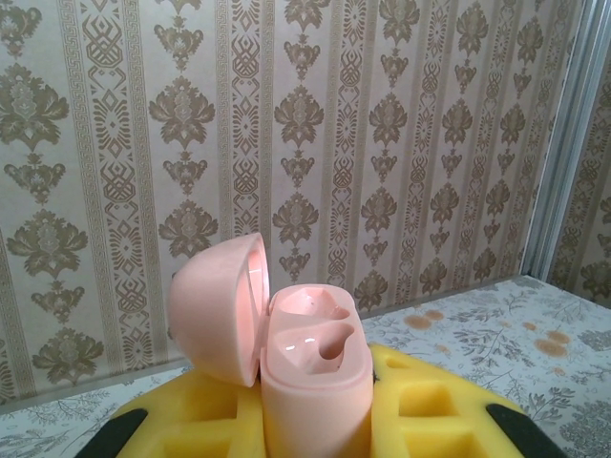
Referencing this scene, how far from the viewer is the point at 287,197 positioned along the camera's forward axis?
49.3cm

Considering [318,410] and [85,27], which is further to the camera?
[85,27]

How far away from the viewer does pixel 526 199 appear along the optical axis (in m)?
0.74

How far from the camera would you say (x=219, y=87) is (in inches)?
16.27

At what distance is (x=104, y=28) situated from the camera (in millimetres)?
350

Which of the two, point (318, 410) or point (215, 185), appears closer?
point (318, 410)

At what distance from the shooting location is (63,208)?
0.38 metres

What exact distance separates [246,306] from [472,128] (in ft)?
2.10

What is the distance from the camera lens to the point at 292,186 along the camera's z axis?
492mm

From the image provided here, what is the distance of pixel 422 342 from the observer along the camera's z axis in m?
0.52

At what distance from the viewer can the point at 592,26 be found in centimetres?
65.1

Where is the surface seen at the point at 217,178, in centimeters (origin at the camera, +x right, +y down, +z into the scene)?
(-10.9, -6.0, 44.2)

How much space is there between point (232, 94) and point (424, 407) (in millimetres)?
414

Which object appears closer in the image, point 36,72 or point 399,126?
point 36,72

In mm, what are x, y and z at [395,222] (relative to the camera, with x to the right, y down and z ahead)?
(139, -11, 595)

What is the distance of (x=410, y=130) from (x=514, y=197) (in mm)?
313

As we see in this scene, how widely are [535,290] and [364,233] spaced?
37.2cm
